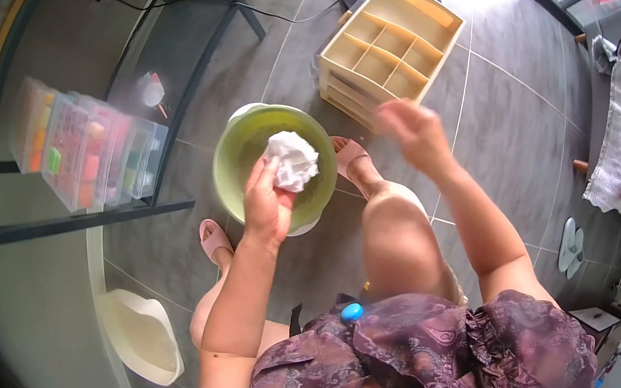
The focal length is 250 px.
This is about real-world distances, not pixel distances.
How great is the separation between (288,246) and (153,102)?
543 millimetres

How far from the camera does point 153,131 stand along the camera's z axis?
45.3 centimetres

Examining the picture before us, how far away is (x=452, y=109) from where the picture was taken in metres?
0.653

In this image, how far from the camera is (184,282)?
2.501 feet

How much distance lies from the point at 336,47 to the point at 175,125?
0.396 metres

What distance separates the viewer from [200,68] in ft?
1.587

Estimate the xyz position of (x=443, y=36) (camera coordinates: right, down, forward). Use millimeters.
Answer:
(284, -340, 404)

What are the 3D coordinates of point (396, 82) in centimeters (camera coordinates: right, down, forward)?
(15.9, -21.0, 41.7)

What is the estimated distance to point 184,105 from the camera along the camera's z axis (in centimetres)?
50.3

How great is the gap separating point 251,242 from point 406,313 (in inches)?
7.67

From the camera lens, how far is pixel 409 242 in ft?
0.933

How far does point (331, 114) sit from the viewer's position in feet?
2.287

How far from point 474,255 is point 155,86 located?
2.295 feet

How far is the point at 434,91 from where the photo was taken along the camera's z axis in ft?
2.140

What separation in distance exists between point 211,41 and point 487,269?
0.683 m

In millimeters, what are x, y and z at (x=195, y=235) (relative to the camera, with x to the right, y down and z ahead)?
(-374, 139, 746)

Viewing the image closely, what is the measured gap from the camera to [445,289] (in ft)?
1.033

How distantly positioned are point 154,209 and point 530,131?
1239 millimetres
